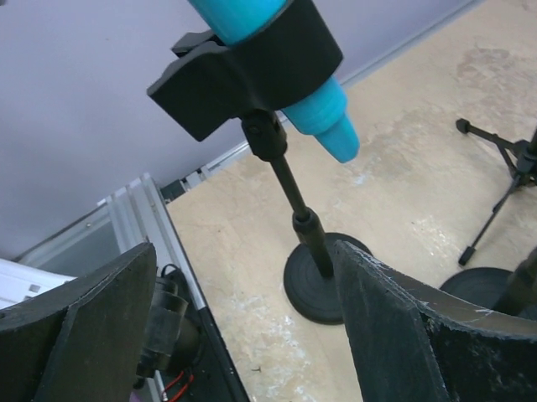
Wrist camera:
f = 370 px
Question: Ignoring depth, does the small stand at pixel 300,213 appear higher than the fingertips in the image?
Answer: Yes

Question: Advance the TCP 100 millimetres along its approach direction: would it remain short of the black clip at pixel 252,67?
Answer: No

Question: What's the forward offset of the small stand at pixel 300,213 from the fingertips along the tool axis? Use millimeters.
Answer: 119

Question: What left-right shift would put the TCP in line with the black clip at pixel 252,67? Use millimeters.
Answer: right 5

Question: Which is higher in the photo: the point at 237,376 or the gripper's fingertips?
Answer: The gripper's fingertips

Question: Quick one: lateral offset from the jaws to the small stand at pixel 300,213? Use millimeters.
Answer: right 47

